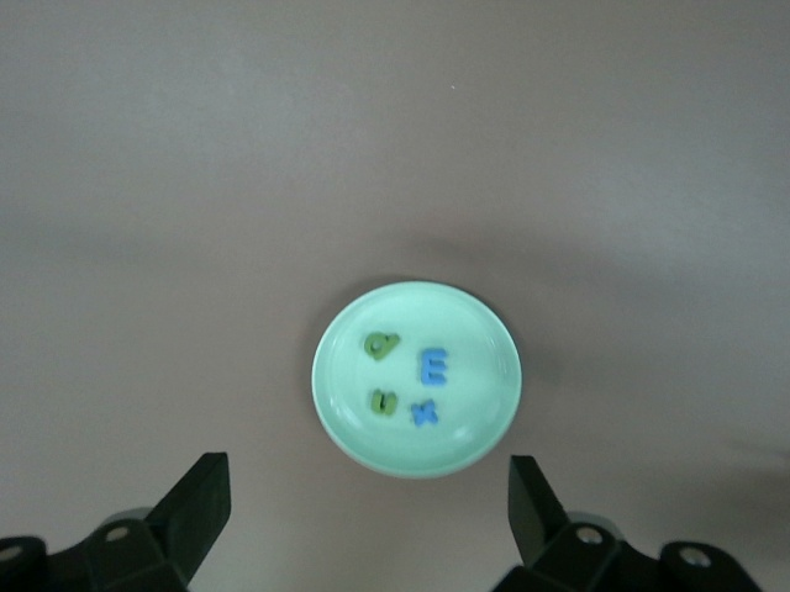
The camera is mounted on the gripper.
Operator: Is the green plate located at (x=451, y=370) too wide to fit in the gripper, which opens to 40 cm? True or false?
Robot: False.
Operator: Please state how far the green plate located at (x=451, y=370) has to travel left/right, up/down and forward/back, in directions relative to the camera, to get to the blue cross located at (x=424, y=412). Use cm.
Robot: Left 3 cm; down 4 cm; forward 0 cm.
